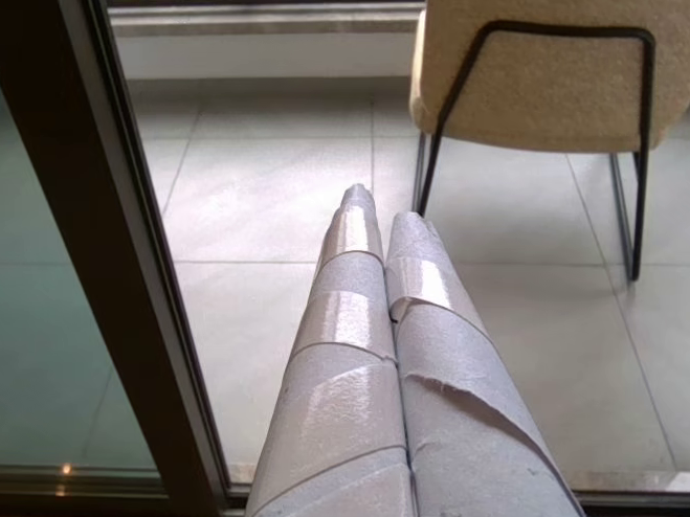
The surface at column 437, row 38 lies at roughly 1.38 m from the camera.
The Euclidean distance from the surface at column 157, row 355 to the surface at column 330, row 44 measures 1.65 m.
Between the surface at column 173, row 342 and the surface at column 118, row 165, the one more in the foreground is the surface at column 118, row 165.
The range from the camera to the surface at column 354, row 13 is 2.26 m.
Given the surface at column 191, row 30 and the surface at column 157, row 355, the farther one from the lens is the surface at column 191, row 30.
